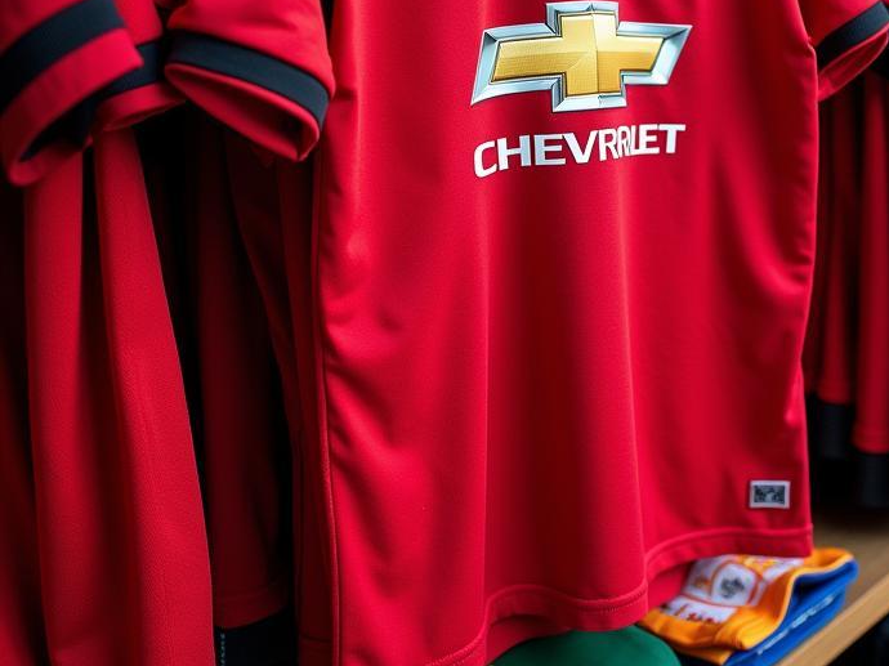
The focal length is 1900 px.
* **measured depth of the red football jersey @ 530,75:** 1.274 metres
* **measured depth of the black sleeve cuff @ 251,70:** 1.089 metres
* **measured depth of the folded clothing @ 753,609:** 1.444 metres
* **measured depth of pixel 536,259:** 1.299 metres
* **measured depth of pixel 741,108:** 1.401 metres
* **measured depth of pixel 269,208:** 1.216 metres
